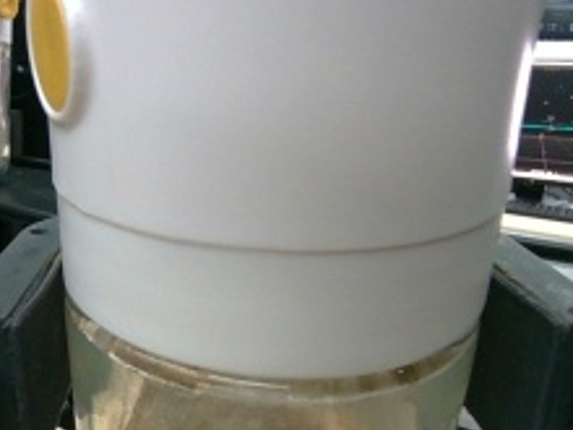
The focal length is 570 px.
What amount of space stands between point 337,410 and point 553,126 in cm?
180.6

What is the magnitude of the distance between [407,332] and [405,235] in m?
0.01

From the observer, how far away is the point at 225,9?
47 mm

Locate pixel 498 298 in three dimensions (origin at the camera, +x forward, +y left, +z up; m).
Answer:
(0.084, -0.029, -0.012)

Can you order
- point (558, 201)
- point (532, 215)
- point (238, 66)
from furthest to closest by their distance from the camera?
point (558, 201), point (532, 215), point (238, 66)

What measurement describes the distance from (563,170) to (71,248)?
71.76 inches

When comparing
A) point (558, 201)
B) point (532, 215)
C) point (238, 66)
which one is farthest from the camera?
point (558, 201)

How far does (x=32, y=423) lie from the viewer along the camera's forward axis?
69mm

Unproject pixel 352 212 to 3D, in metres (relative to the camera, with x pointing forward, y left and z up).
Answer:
(0.054, -0.006, 0.000)

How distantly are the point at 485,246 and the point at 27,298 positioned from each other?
0.06 m

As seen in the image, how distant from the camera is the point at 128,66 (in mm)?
50

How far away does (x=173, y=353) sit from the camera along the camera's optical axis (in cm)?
5.9

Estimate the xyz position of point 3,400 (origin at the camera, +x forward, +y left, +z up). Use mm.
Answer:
(66, 35, -23)

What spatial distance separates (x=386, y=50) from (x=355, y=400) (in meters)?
0.04

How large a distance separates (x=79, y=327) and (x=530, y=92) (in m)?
1.81

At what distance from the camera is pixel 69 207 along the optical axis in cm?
6.2

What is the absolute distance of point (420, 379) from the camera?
0.07m

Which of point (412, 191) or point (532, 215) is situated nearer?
point (412, 191)

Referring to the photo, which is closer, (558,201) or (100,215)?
(100,215)

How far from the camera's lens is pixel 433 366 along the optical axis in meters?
0.07

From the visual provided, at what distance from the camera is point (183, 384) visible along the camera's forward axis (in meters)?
0.06

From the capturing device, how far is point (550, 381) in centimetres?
7.6

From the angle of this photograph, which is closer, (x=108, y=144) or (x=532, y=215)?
(x=108, y=144)
